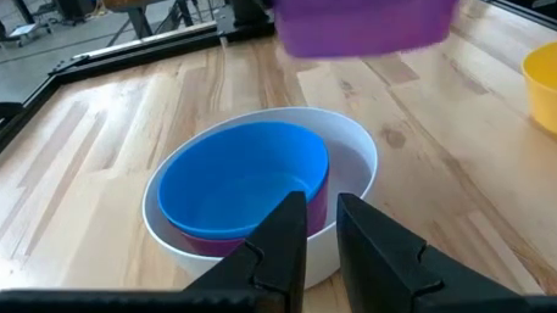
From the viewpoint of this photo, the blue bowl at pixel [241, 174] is 0.340m away.
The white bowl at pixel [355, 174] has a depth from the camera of 0.296m.
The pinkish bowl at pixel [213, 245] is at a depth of 0.241m.
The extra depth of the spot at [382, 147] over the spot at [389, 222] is 0.293m.
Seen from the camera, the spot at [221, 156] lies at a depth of 0.334m.
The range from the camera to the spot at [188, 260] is 0.231m.
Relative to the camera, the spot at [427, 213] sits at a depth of 0.298m.
